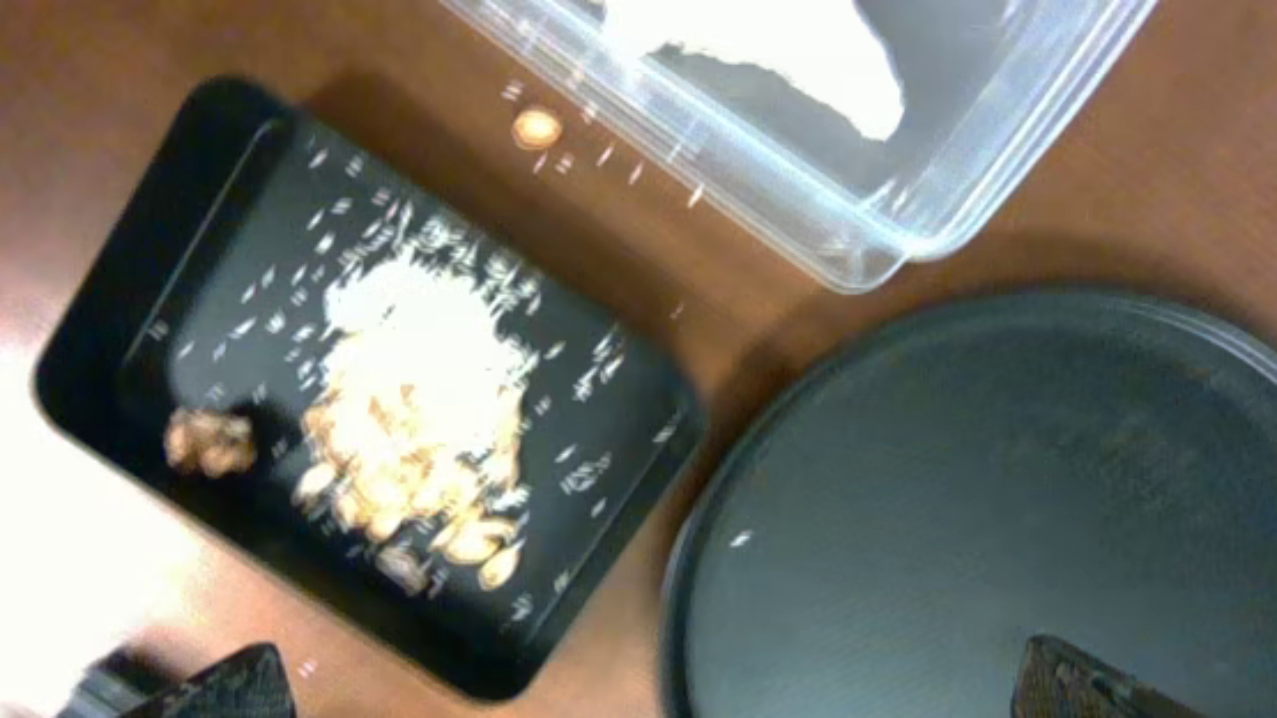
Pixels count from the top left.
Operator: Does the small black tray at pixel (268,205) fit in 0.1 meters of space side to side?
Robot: no
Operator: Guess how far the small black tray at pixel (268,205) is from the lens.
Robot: The camera is 0.366 meters from the small black tray at pixel (268,205).
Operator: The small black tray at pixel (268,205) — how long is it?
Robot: close to 0.273 meters
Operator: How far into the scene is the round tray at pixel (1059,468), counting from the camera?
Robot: Depth: 0.371 meters.
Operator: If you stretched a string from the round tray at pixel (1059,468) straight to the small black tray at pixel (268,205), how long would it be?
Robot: My estimate is 0.414 meters.
